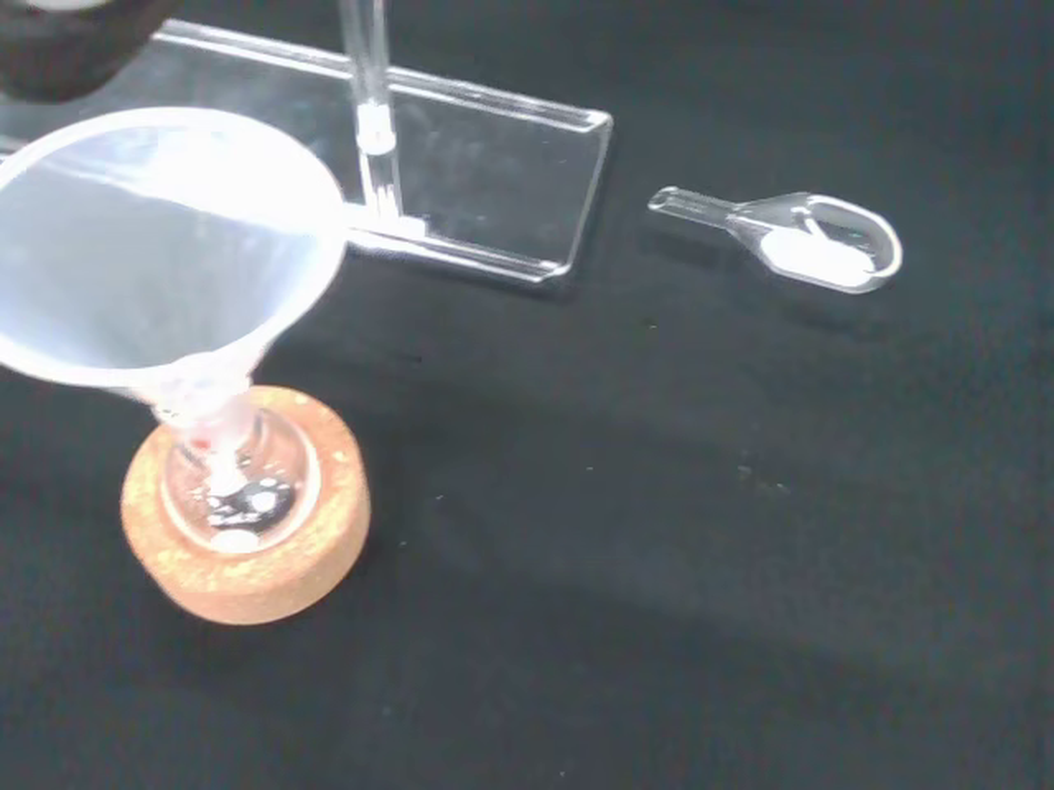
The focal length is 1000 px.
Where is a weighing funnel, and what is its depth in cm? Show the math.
Location: (807, 239)
Endpoints: (655, 193), (901, 263)
Apparent size = sqrt((901 - 655)^2 + (263 - 193)^2) = 256 px
True size: about 11.0 cm
Distance from the camera = focal length * true size / apparent size = 1000 * 11.0 / 256 = 43.0 cm
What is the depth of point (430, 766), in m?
0.328
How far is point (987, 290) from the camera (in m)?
0.437
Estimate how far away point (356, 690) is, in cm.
33.9
